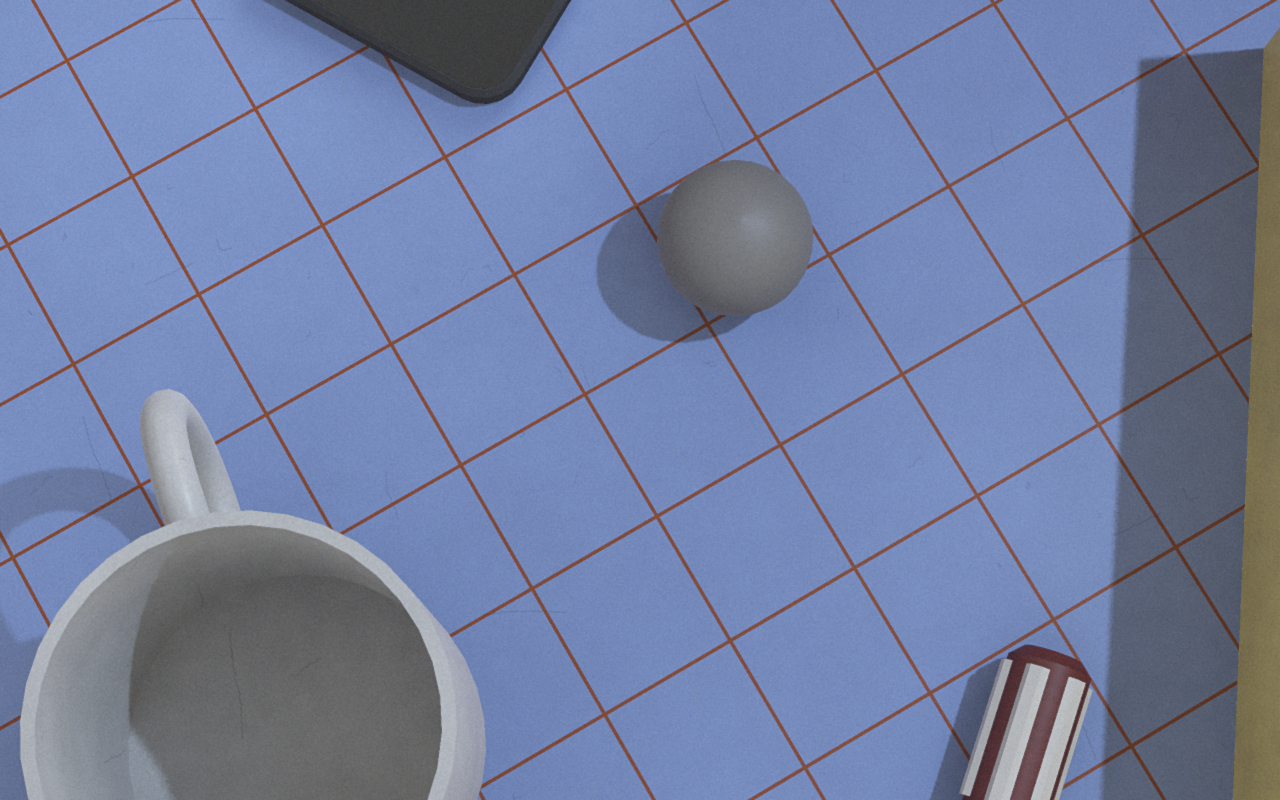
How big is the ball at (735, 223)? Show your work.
Real size ≈ 3.7 cm
Edges: (735, 160), (735, 315)
Size in pixels = 315 − 160 = 155 px
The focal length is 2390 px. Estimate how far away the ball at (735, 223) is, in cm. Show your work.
Depth = focal length × real size / size in pixels = 2390 × 3.7 / 155 = 57.1 cm
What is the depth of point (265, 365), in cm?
59.3
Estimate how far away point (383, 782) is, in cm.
57.0
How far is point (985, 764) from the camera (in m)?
0.56
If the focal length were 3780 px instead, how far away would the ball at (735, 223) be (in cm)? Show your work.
Depth = focal length × real size / size in pixels = 3780 × 3.7 / 155 = 90.2 cm
